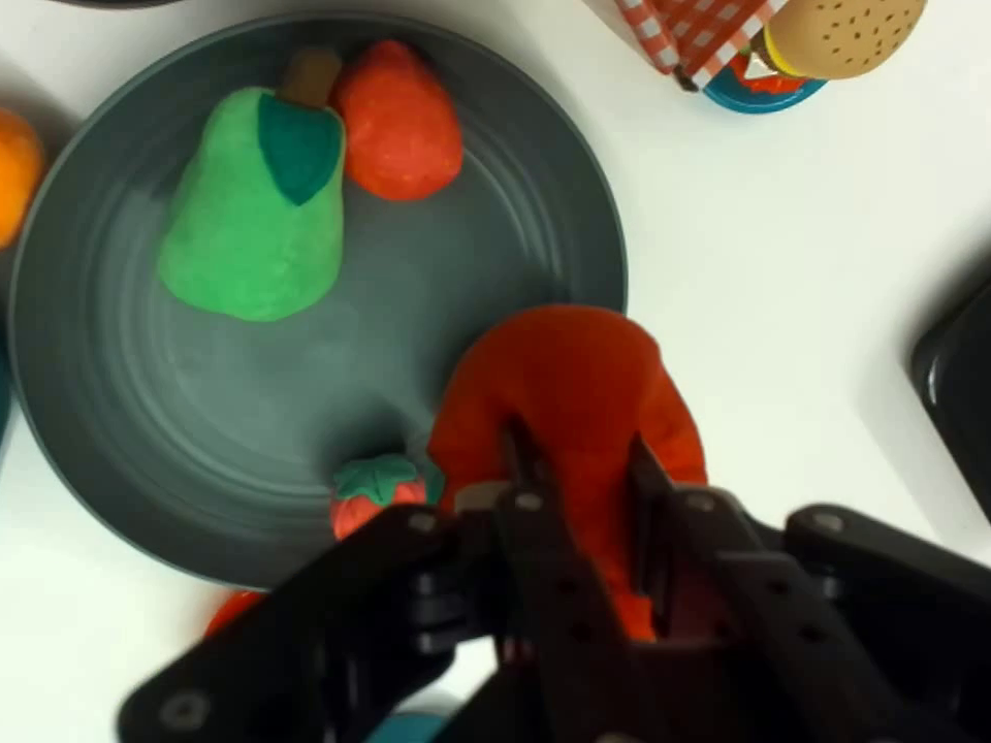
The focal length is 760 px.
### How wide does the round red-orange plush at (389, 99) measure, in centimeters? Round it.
4 centimeters

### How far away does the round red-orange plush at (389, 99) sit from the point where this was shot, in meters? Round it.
0.26 meters

